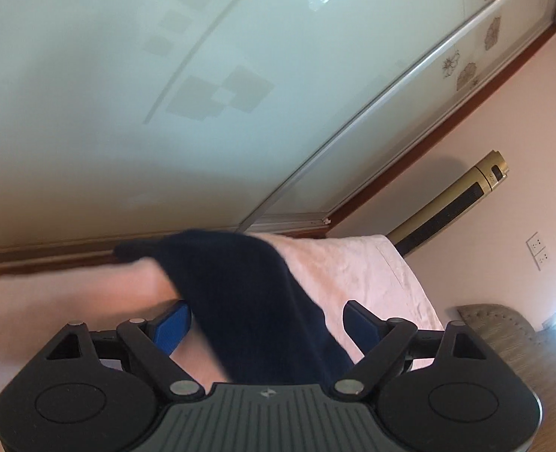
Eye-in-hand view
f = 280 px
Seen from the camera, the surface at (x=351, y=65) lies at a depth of 421 millimetres.
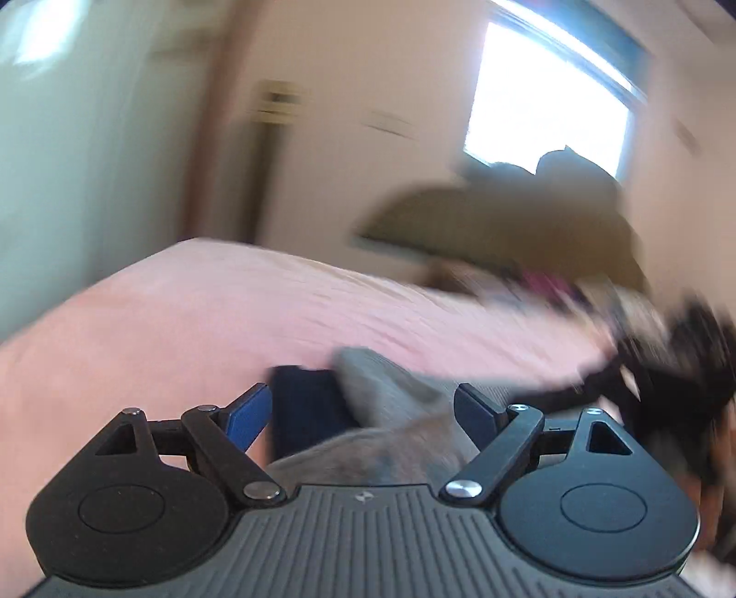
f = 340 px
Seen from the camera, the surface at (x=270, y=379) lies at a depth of 295 millimetres.
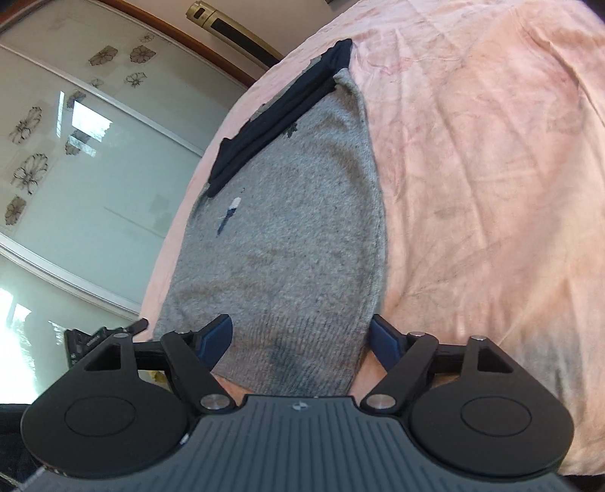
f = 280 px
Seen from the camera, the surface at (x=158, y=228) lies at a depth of 992 millimetres.
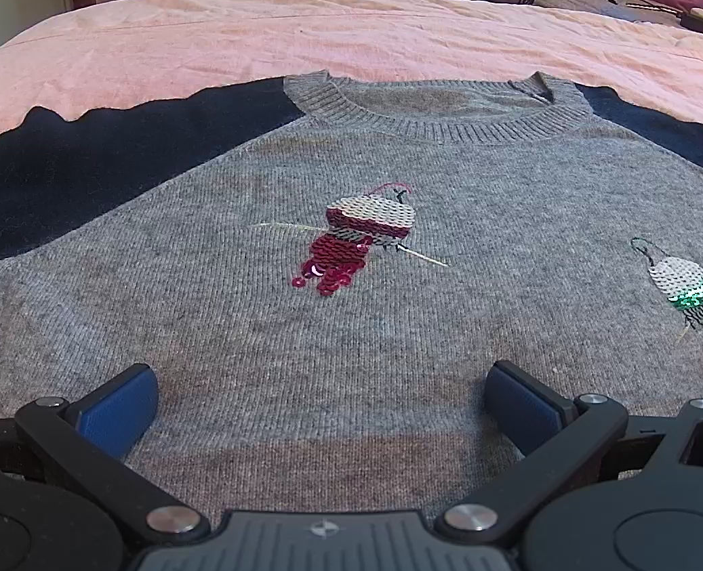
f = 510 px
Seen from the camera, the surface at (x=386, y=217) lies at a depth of 209 millimetres.
